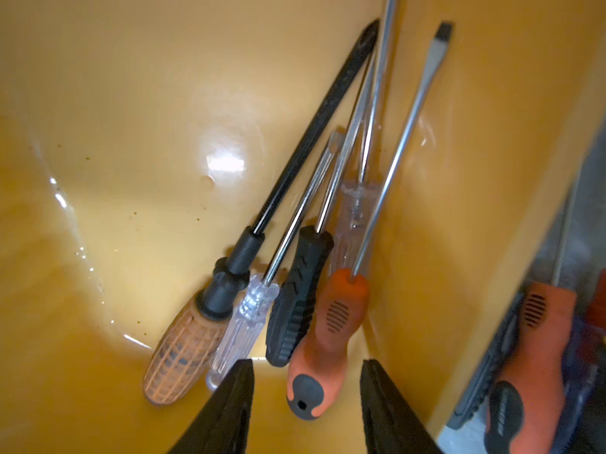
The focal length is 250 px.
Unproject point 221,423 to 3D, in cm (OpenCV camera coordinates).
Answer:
(-2.2, 4.9, 6.7)

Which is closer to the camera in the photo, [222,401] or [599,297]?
[222,401]

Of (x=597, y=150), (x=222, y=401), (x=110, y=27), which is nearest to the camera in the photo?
(x=222, y=401)

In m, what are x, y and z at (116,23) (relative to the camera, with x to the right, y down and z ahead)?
(-0.069, -0.070, 0.093)

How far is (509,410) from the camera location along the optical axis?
0.373 ft

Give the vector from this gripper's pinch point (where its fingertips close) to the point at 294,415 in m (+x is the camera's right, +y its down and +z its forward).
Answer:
(-0.004, 0.040, 0.037)

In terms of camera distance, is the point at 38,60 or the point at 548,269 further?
the point at 548,269

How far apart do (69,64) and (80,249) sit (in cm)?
7.7

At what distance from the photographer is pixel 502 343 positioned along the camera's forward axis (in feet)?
0.39

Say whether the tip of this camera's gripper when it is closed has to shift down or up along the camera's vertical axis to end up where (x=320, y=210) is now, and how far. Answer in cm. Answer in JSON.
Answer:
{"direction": "up", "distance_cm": 5.8}

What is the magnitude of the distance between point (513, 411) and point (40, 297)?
0.715 feet

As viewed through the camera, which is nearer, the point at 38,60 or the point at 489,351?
the point at 38,60

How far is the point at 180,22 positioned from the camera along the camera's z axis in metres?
0.09

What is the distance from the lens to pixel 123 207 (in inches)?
4.68

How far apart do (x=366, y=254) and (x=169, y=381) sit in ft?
0.37

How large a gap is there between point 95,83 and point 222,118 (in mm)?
50

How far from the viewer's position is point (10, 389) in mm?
106

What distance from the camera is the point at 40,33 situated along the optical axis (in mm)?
93

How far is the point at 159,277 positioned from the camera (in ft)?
0.44

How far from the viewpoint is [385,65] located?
9.6 centimetres

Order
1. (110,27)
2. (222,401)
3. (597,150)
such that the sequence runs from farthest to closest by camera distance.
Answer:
1. (597,150)
2. (110,27)
3. (222,401)

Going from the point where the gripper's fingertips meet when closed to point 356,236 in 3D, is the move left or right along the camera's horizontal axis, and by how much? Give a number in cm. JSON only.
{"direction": "right", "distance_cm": 2.4}

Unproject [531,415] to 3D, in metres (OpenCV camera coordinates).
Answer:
(0.097, 0.075, 0.109)

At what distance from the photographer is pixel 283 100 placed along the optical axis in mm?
104

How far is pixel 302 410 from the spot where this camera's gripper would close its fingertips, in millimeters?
41

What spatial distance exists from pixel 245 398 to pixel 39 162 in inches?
5.00
